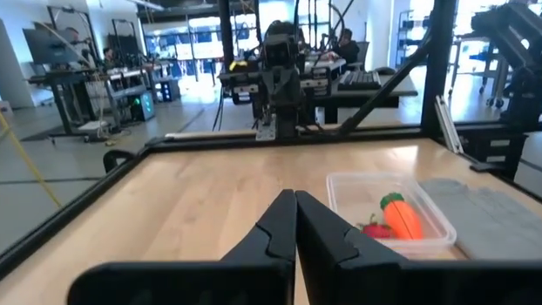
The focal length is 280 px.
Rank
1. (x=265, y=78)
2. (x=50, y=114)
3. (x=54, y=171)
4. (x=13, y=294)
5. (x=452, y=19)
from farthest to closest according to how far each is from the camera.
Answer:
1. (x=50, y=114)
2. (x=54, y=171)
3. (x=452, y=19)
4. (x=265, y=78)
5. (x=13, y=294)

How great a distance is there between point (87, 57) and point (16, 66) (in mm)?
1731

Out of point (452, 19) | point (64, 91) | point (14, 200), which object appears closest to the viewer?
point (452, 19)

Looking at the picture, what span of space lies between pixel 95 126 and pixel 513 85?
14.242ft

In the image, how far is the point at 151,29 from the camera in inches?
183.65

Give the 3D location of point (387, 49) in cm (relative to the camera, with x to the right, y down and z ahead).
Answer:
(185.5, -164.5, 449.1)

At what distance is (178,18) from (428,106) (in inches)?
190.08

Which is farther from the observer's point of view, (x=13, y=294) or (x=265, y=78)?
(x=265, y=78)

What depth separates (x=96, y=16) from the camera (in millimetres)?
4462

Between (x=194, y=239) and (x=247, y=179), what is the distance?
190mm

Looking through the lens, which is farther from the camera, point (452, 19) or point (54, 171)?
point (54, 171)

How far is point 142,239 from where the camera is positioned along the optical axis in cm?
39.6

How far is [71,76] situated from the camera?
139.12 inches

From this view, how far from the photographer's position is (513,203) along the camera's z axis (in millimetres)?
386

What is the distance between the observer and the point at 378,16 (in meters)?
4.350

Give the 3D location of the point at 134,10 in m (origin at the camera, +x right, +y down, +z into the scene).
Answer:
(-2.296, -2.397, 4.741)

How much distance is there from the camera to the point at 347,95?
1.004 meters

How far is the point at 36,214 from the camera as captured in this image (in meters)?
2.134

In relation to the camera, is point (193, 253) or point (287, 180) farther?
point (287, 180)

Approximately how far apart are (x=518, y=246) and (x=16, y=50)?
6035 mm

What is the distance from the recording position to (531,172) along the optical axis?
88.90 inches

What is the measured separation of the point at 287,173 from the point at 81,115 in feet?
14.483

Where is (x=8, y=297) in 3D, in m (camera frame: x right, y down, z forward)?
(-0.290, 0.161, 0.308)
